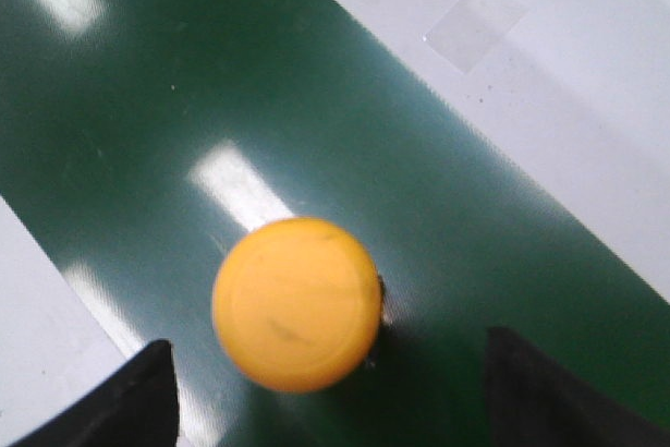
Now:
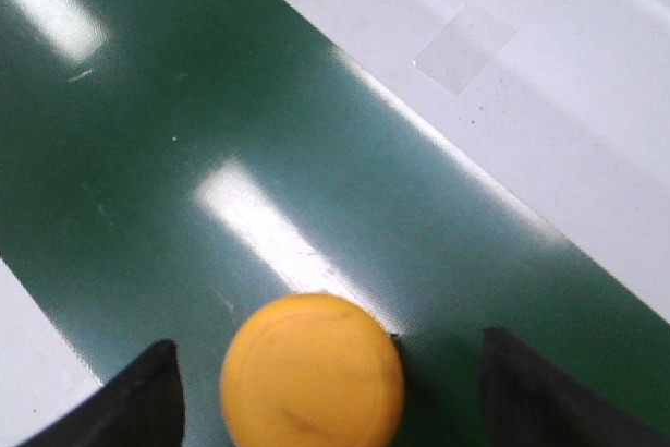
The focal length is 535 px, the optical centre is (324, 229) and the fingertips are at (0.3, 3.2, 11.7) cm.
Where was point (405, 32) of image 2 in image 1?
[417, 7]
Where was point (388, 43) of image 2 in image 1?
[399, 16]
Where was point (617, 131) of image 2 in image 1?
[621, 114]
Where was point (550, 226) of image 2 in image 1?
[551, 199]
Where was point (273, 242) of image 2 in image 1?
[267, 190]
